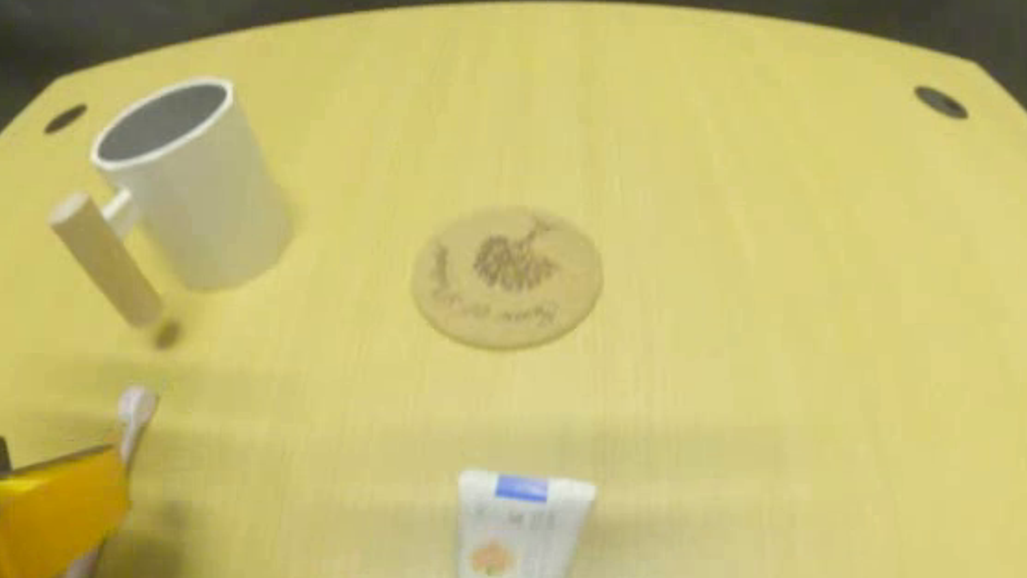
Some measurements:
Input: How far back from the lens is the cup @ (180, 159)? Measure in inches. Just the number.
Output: 8.7
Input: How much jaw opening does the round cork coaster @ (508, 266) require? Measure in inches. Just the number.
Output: 3.7
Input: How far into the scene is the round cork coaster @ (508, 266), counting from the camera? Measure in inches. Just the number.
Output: 11.8
